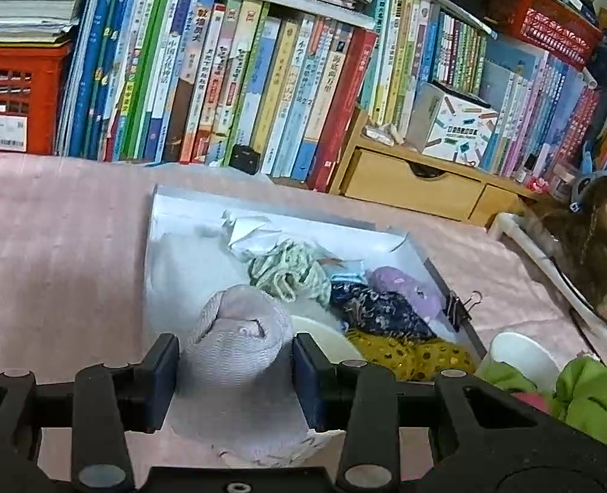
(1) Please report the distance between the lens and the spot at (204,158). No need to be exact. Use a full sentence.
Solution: From the viewpoint of this photo, the spot at (204,158) is 58 cm away.
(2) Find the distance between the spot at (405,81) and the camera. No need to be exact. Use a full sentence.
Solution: In camera coordinates, the spot at (405,81) has a depth of 62 cm.
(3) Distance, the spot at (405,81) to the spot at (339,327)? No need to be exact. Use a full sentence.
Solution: The real-world distance between the spot at (405,81) and the spot at (339,327) is approximately 43 cm.
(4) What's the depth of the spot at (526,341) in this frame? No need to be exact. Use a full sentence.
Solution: From where the picture was taken, the spot at (526,341) is about 32 cm away.
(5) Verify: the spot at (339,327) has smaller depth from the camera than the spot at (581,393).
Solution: No
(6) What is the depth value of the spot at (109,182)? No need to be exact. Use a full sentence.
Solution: The distance between the lens and the spot at (109,182) is 45 cm.
